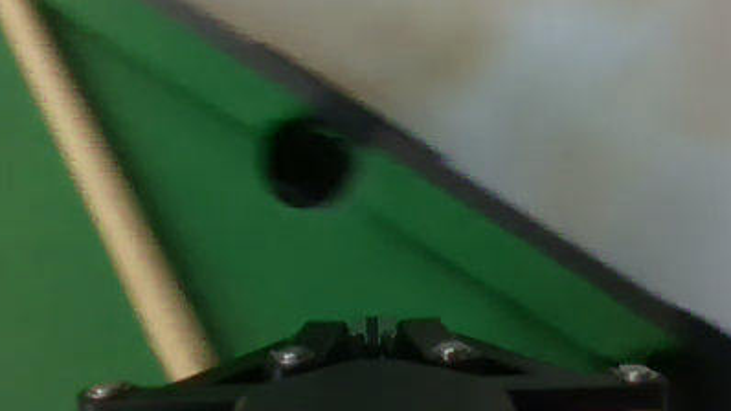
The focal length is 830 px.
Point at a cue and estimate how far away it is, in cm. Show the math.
Position in the image: (171, 327)
Edges: (63, 159), (104, 139)
Apparent size = √((104 - 63)² + (159 - 139)²) = 46 px
Actual size ≈ 1.6 cm
Distance = focal length · actual size / apparent size = 830 · 1.6 / 46 = 28.9 cm
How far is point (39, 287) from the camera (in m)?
0.309
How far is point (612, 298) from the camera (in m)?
0.286
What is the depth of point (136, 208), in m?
0.307
